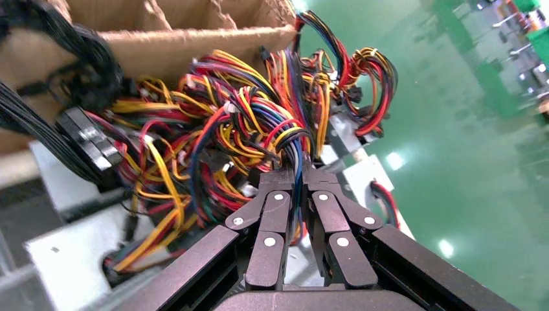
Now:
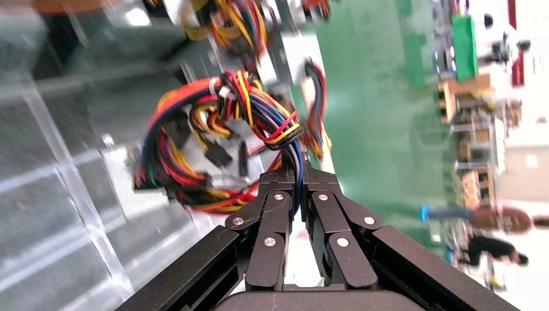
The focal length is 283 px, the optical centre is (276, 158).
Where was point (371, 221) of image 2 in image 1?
on the gripper
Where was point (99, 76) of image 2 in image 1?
hidden
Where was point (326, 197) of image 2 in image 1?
on the gripper
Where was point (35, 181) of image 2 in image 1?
out of view
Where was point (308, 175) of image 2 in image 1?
on the gripper
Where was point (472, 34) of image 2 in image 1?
out of view
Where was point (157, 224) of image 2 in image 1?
out of view
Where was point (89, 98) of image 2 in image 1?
hidden
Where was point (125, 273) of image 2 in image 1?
out of view
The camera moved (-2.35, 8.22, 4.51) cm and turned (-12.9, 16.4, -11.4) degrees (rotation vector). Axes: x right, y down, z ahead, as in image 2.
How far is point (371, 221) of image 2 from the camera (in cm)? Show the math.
In image 1: it moves with the camera, so can't triangulate
Estimated depth ≈ 10.0 cm
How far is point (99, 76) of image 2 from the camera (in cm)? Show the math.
In image 1: hidden, so can't triangulate
Estimated depth ≈ 29.3 cm
